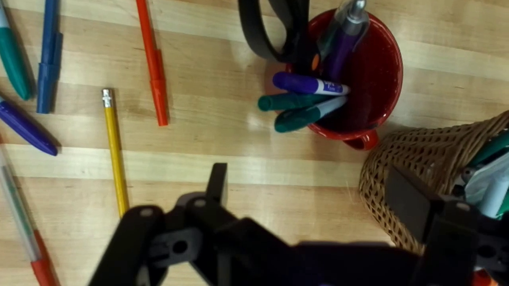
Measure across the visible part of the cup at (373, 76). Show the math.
True span ≈ 8.1 cm
Edge pixels: (339, 140), (394, 39)
Apparent span = √((394 - 339)² + (140 - 39)²) = 115 px
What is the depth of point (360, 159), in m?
0.31
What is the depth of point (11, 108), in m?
0.22
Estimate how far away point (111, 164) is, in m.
0.25
